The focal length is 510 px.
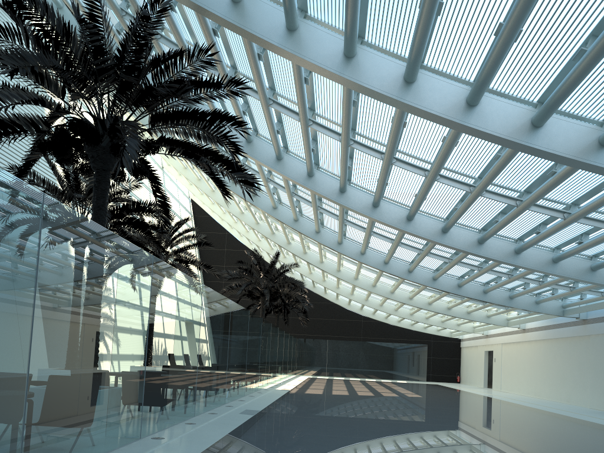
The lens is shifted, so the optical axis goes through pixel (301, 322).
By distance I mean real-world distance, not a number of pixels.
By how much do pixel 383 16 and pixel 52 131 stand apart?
5476mm

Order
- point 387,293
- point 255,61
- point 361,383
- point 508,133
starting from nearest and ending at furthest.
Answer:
1. point 508,133
2. point 255,61
3. point 387,293
4. point 361,383

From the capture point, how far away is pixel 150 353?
756 centimetres

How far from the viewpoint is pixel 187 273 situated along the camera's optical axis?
19.3 meters

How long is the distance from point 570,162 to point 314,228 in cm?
1292

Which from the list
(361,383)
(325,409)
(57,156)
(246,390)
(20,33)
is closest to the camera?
(20,33)

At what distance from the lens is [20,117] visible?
25.4 feet

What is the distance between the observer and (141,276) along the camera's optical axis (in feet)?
23.2

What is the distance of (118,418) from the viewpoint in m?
6.52

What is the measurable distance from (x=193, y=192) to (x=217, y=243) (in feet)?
22.4

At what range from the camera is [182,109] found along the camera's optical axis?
7.96 m

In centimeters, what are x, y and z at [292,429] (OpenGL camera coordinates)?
(-17, -197, -948)

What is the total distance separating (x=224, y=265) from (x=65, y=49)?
103 feet

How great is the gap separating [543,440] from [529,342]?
633 inches

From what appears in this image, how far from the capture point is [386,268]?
19.4 meters

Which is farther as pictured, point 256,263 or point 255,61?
point 256,263

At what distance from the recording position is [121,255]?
6379 mm

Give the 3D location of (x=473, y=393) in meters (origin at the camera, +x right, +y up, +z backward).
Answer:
(8.54, -3.52, -25.54)

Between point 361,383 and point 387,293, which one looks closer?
point 387,293

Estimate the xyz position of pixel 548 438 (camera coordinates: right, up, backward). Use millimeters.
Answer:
(4774, -2256, -9969)

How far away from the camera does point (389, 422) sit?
11269 millimetres

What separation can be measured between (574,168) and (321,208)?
957 centimetres

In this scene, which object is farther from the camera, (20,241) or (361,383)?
(361,383)
